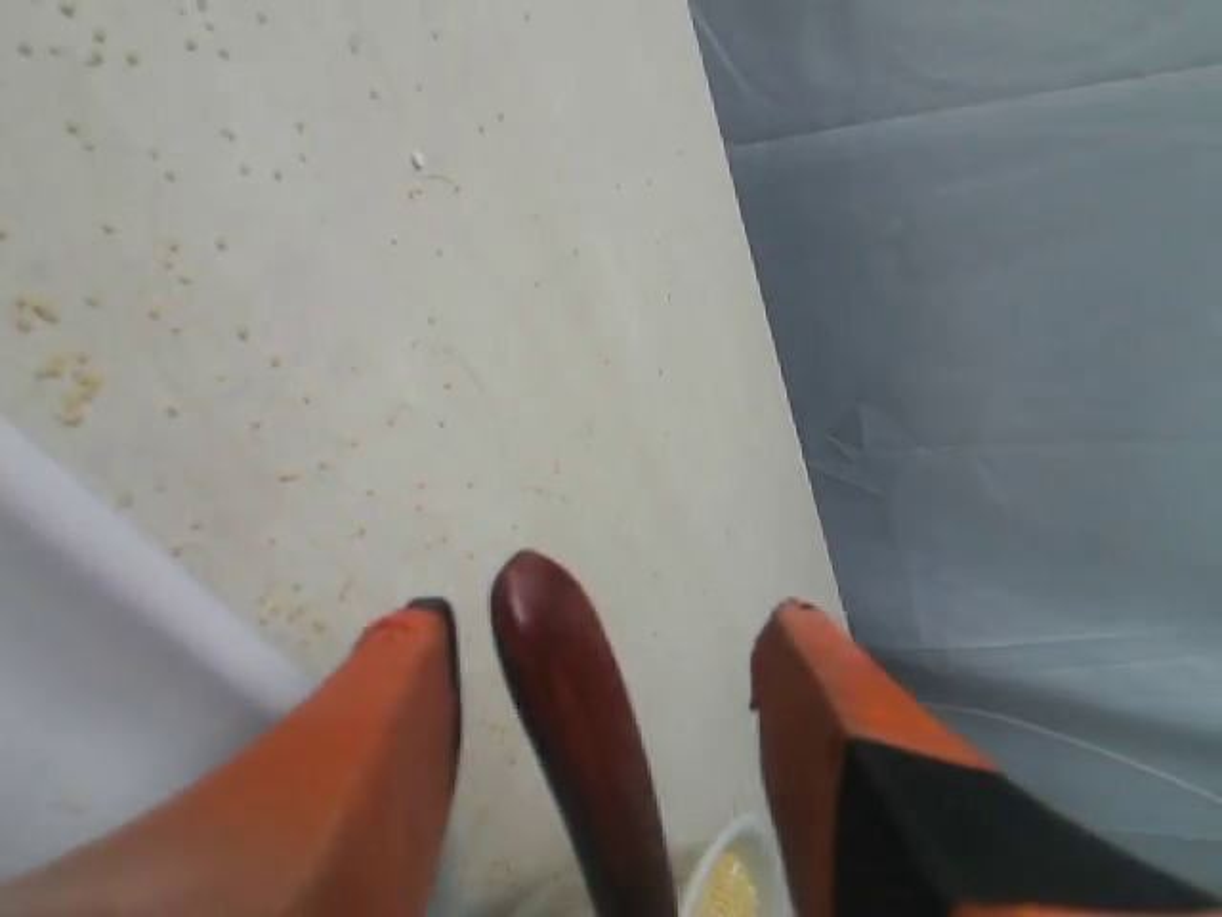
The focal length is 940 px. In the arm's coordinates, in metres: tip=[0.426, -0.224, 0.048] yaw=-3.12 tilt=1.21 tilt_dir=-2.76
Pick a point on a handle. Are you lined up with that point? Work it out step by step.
Handle: pixel (575, 709)
Going straight down, the gripper lands at: (255, 624)
Offset right in the image ≈ -0.018 m (measured in the arm's xy plane; from this camera angle, the point appears right of the landing spot)
Offset up in the image ≈ 0.000 m
Image right, in the arm's axes = (cos(yaw), sin(yaw)) = (cos(-3.12), sin(-3.12)) = (-1.000, -0.022)
Image up, in the arm's axes = (-sin(yaw), cos(yaw)) = (0.022, -1.000)
Move = offset right × image right + offset up × image up = -0.018 × (-1.000, -0.022) + 0.000 × (0.022, -1.000) = (0.018, 0.000) m
New position = tip + move = (0.426, -0.224) + (0.018, 0.000) = (0.444, -0.224) m
Distance to move = √(0.018² + 0.000²) = 0.018 m
Lined up (within 0.02 m)? 0.018 < 0.02, so yes
